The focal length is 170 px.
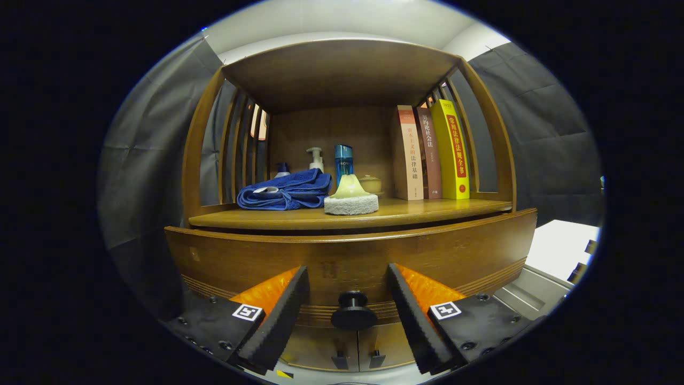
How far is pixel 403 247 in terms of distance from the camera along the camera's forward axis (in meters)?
0.155

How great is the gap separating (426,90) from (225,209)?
0.672 metres

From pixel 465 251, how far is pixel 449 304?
126 mm

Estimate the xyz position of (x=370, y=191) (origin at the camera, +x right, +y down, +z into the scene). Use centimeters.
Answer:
(6.6, -2.5, 48.3)

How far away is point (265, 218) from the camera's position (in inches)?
8.84

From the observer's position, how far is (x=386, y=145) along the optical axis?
55.7 cm

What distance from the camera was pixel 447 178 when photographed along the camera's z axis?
1.166ft

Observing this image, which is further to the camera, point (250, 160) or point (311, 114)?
point (311, 114)

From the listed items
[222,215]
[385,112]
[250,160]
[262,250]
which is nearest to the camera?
[262,250]

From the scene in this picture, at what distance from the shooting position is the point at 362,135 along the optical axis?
55.6 cm

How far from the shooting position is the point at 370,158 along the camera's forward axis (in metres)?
0.561

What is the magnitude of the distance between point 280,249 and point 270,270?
3.3 centimetres

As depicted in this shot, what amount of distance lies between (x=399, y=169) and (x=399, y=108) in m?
0.194

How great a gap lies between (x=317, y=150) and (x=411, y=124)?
0.297 meters

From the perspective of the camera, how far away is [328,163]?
22.19 inches

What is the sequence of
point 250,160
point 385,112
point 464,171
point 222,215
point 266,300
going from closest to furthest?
point 266,300 < point 222,215 < point 464,171 < point 250,160 < point 385,112

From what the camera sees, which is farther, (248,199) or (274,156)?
(274,156)

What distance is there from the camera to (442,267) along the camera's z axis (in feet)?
0.516

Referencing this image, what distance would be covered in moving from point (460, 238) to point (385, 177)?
0.428 m

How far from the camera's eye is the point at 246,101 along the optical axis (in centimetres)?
36.4

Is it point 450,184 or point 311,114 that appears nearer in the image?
point 450,184

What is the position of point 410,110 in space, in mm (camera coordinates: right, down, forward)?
(163, -263, 374)

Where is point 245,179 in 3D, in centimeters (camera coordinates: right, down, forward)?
(-27.2, -6.1, 41.3)
